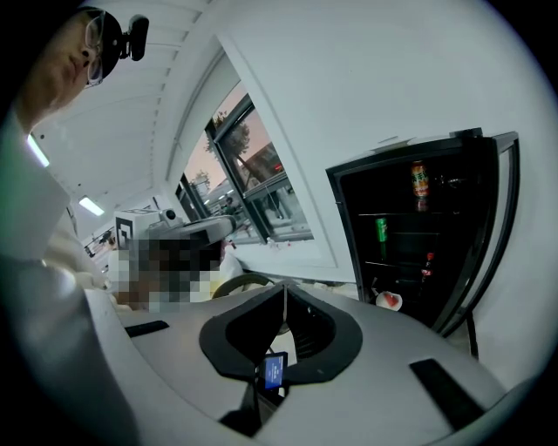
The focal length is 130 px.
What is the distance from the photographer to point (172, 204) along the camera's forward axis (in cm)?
282.9

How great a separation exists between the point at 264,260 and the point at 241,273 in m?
0.536

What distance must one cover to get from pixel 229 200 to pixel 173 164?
1.753 m

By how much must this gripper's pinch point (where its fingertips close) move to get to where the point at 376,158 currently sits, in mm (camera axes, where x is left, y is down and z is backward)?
(-219, -203, -146)

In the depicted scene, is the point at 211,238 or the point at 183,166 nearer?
the point at 211,238

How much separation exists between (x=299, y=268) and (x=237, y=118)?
5.243 ft

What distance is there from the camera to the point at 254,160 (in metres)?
1.232

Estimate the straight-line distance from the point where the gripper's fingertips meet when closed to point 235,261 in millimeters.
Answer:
1845

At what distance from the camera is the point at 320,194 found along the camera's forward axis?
2.541ft

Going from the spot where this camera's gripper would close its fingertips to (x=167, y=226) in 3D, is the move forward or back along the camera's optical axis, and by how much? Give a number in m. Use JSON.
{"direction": "forward", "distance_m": 0.060}

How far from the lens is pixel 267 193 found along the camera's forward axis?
4.392 ft

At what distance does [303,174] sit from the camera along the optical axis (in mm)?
769

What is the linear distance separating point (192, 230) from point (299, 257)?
112.8 cm

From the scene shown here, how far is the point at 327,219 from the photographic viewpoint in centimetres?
83.6

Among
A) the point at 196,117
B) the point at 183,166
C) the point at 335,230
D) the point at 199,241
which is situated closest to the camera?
the point at 199,241

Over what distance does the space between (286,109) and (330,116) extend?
0.846 ft

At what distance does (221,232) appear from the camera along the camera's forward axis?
0.153 m

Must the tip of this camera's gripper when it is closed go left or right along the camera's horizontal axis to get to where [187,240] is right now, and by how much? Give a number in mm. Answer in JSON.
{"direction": "left", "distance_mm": 107}

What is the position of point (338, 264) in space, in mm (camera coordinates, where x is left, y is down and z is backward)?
(-421, 330, -967)

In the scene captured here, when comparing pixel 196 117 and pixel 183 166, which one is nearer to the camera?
pixel 196 117

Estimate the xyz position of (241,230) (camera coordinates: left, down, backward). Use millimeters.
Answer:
(715, 131, -2082)

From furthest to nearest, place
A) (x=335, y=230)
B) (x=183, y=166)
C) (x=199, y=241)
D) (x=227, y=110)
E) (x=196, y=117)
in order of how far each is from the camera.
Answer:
1. (x=183, y=166)
2. (x=196, y=117)
3. (x=227, y=110)
4. (x=335, y=230)
5. (x=199, y=241)

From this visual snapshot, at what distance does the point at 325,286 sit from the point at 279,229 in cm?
85.0

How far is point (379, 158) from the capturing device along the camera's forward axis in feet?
0.812

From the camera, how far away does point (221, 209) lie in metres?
2.066

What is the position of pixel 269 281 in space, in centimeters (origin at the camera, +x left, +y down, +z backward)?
(12.0, 47.0, -98.5)

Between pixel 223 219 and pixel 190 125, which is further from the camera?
pixel 190 125
